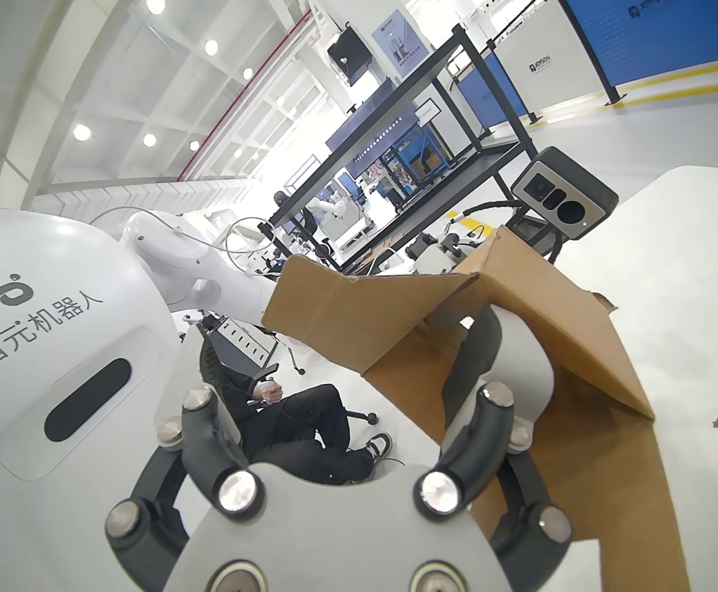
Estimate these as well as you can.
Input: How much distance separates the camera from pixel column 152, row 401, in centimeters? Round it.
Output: approximately 22cm
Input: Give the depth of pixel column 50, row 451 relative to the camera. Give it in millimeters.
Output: approximately 149mm
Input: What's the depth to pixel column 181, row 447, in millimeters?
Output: approximately 76mm
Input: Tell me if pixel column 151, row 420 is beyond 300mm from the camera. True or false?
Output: false
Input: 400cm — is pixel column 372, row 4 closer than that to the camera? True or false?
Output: true
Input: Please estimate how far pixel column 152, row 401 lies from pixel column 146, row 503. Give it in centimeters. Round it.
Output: approximately 20cm
